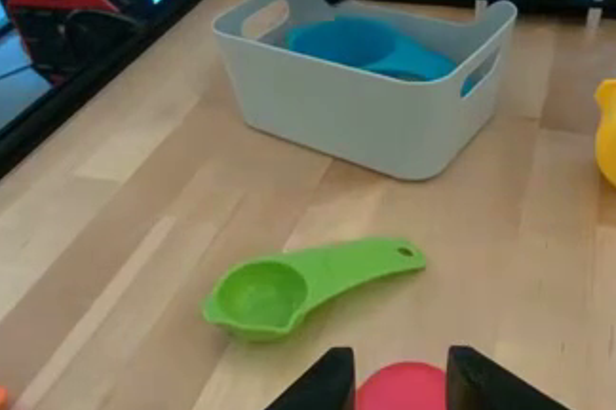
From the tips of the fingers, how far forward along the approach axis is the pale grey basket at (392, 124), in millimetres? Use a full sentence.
The remaining forward travel before the fingers are even with the pale grey basket at (392, 124) is 309 millimetres.

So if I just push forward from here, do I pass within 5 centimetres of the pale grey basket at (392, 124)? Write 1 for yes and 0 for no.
1

